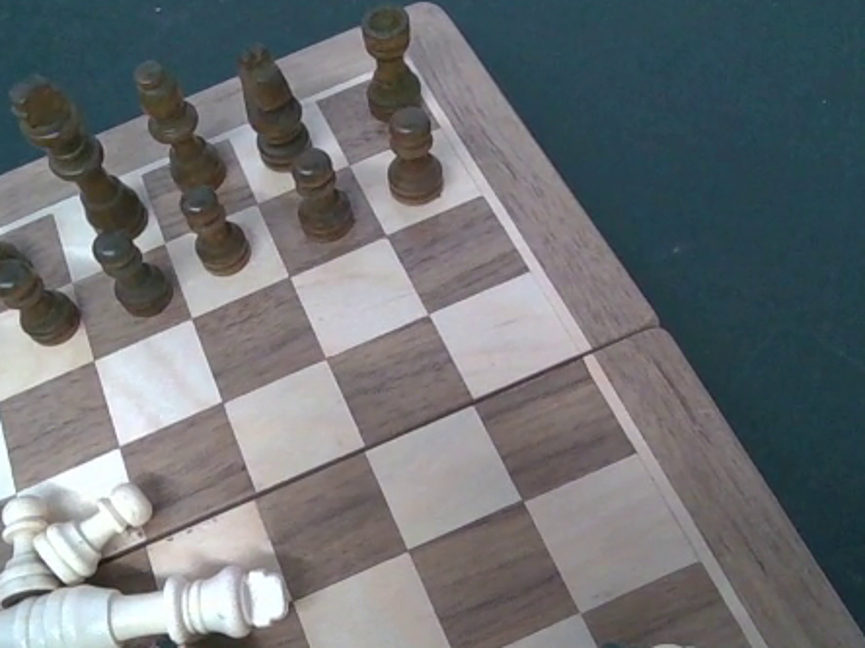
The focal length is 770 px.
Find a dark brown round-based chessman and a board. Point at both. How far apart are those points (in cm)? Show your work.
Dark brown round-based chessman: at (415, 174), depth ≈ 21.6 cm
Board: at (367, 411), depth ≈ 20.1 cm
Difference in the image plane ≈ 6.9 cm
Depth difference = 21.6 - 20.1 = 1.5 cm
Total distance = √(difference in the image plane² + depth difference²) = √(6.9² + 1.5²) = 7.1 cm
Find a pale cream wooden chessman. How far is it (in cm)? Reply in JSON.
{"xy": [69, 625], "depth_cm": 17.2}
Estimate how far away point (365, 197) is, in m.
0.23
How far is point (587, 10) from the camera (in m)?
0.28
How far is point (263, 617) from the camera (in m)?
0.17
